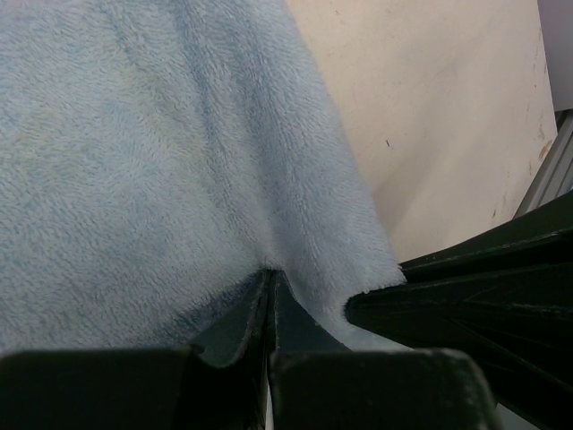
**When you look at this photo, can you tell me which of the two, the spot at column 188, row 52 or the spot at column 10, row 220, is positioned farther away from the camera that took it?**
the spot at column 188, row 52

**When you look at this photo, can you tell me which of the two, the spot at column 535, row 44 or the spot at column 70, row 150, is positioned farther away from the camera that took it?**
the spot at column 535, row 44

**When you look at this photo, can you tell me which of the two, the spot at column 411, row 312 or the spot at column 13, row 335, is positioned farther away from the camera that took it?**
the spot at column 411, row 312

